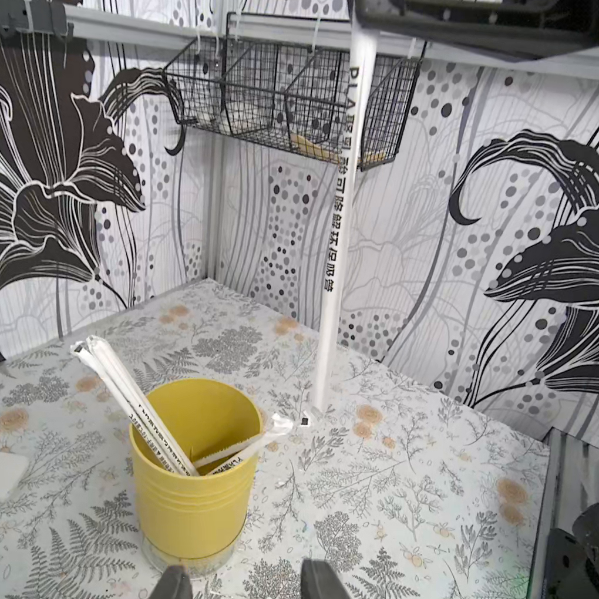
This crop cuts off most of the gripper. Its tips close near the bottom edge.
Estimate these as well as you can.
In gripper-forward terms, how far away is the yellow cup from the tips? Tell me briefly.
Around 173 mm to go.
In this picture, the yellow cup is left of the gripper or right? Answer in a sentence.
That's left.
